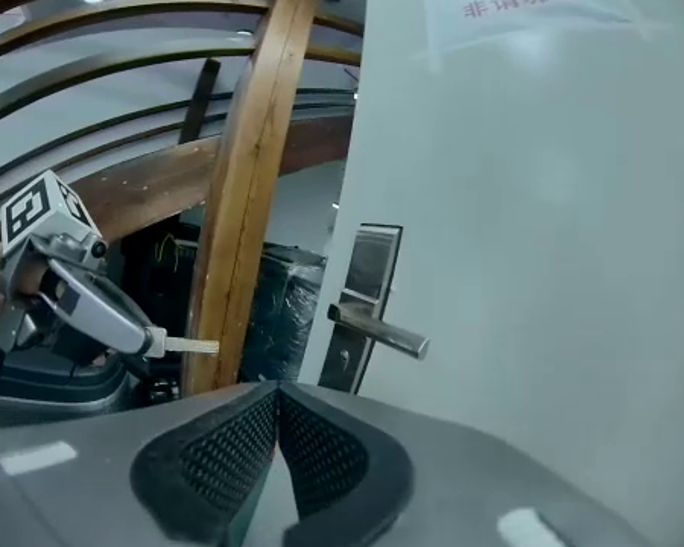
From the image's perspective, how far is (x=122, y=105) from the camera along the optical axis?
1.043 metres

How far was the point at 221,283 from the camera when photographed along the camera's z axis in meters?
0.569

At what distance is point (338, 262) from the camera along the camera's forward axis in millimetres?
392

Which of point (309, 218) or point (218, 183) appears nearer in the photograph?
point (218, 183)

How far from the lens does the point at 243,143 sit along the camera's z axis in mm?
536

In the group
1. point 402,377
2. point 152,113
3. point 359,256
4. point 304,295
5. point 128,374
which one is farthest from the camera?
point 152,113

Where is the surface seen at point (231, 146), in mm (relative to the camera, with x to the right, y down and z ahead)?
(-285, -352, 528)

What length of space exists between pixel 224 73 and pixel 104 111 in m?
1.108

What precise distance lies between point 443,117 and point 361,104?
0.588ft

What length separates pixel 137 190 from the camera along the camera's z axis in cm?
46.5

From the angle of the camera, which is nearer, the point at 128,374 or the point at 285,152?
the point at 128,374

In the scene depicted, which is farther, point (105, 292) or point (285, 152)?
point (285, 152)

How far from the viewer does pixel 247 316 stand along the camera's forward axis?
2.139 ft

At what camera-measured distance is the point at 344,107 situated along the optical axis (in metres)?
2.479

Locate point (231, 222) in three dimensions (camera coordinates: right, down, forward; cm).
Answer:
(-29.1, -14.0, 55.9)

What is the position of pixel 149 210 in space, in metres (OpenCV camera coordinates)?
(-0.546, -0.190, 0.504)

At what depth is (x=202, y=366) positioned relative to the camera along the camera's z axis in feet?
1.866

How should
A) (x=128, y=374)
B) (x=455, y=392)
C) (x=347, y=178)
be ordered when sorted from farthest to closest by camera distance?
(x=128, y=374) > (x=347, y=178) > (x=455, y=392)

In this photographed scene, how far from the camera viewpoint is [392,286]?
0.320 m

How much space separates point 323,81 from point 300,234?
6.160ft

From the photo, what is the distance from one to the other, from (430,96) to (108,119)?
88.32 inches

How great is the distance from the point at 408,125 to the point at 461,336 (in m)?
0.303

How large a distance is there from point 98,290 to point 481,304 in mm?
360
